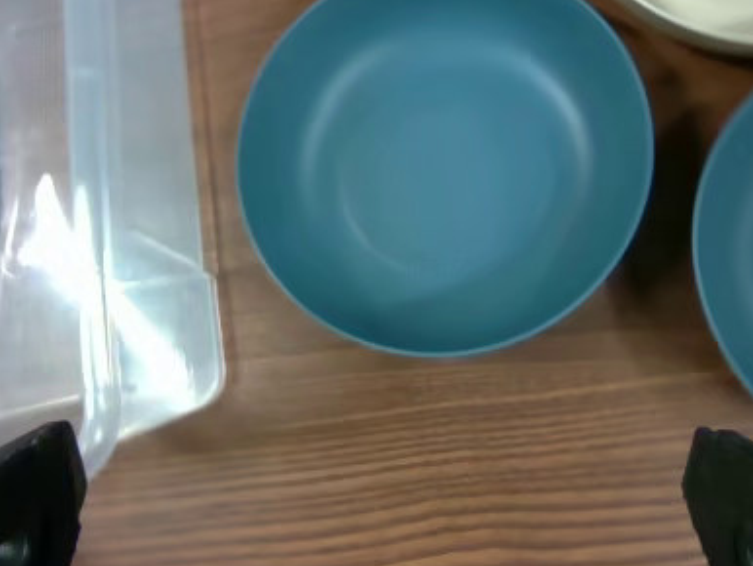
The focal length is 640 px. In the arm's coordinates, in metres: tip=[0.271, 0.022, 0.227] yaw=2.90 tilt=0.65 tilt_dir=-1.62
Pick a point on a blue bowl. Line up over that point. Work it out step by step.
Blue bowl: pixel (447, 149)
Spot straight below the gripper: (467, 384)
Error right in the picture ≈ -0.009 m
Error up in the picture ≈ 0.127 m
Picture right, in the arm's axes = (cos(yaw), sin(yaw)) = (cos(2.90), sin(2.90)) = (-0.971, 0.239)
Picture up, in the arm's axes = (-sin(yaw), cos(yaw)) = (-0.239, -0.971)
Move = error right * picture right + error up * picture up = -0.009 * (-0.971, 0.239) + 0.127 * (-0.239, -0.971) = (-0.022, -0.125) m
New position = tip + move = (0.271, 0.022) + (-0.022, -0.125) = (0.249, -0.103) m
Distance to move = sqrt((-0.022)^2 + (-0.125)^2) = 0.127 m
Already lined up (within 0.02 m)? 0.127 >= 0.02, so no
